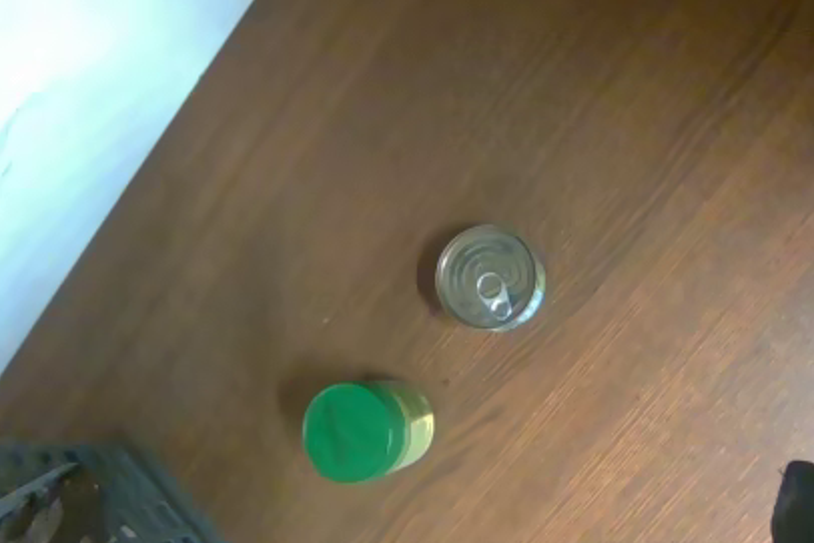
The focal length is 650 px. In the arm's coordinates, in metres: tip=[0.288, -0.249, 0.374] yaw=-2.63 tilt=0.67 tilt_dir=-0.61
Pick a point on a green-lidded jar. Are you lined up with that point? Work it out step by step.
Green-lidded jar: at (371, 421)
Where the gripper would land, going straight down: (624, 395)
Gap right in the picture ≈ -0.154 m
Gap up in the picture ≈ -0.017 m
Picture right, in the arm's axes = (cos(yaw), sin(yaw)) = (cos(-2.63), sin(-2.63)) = (-0.872, -0.490)
Picture up, in the arm's axes = (-sin(yaw), cos(yaw)) = (0.490, -0.872)
Move = gap right · picture right + gap up · picture up = -0.154 · (-0.872, -0.490) + (-0.017) · (0.490, -0.872) = (0.126, 0.090) m
New position = tip + move = (0.288, -0.249) + (0.126, 0.090) = (0.414, -0.159) m
Distance to move = √(0.126² + 0.090²) = 0.155 m
Lined up (within 0.02 m)? 0.155 ≥ 0.02, so no
